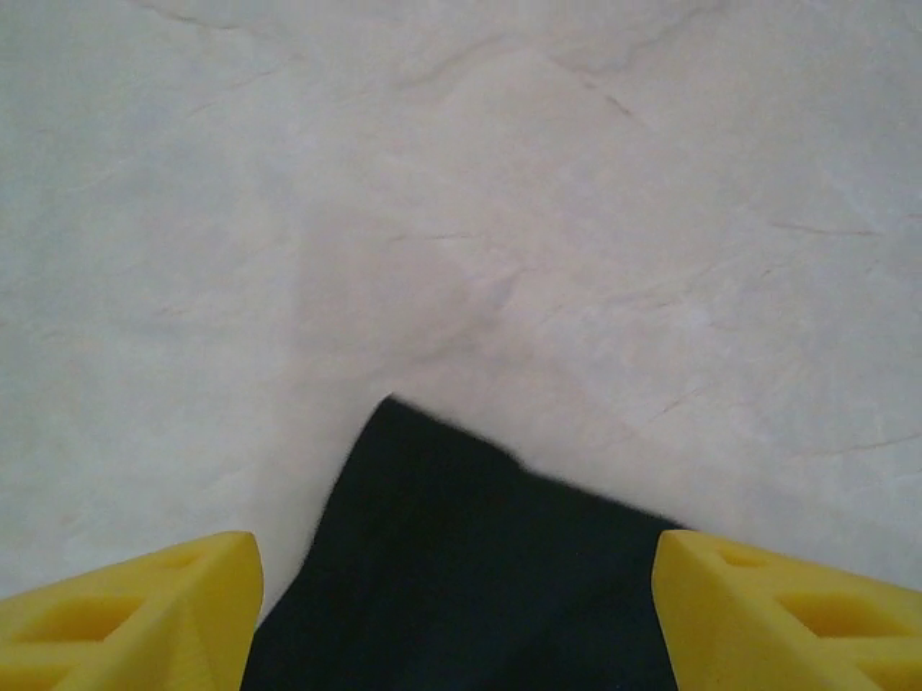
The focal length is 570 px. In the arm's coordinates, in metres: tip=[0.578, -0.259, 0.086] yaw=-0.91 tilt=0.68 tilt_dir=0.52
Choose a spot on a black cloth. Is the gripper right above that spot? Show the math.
Black cloth: pixel (458, 572)
Going straight down, the gripper lands at: (432, 530)
Offset right in the picture ≈ 0.006 m
Offset up in the picture ≈ -0.011 m
Picture right, in the arm's axes = (cos(yaw), sin(yaw)) = (cos(-0.91), sin(-0.91)) = (0.614, -0.790)
Picture up, in the arm's axes = (-sin(yaw), cos(yaw)) = (0.790, 0.614)
Move = offset right · picture right + offset up · picture up = 0.006 · (0.614, -0.790) + (-0.011) · (0.790, 0.614) = (-0.005, -0.011) m
New position = tip + move = (0.578, -0.259) + (-0.005, -0.011) = (0.573, -0.270) m
Distance to move = √((-0.005)² + (-0.011)²) = 0.012 m
Lined up (within 0.02 m)? 0.012 < 0.02, so yes
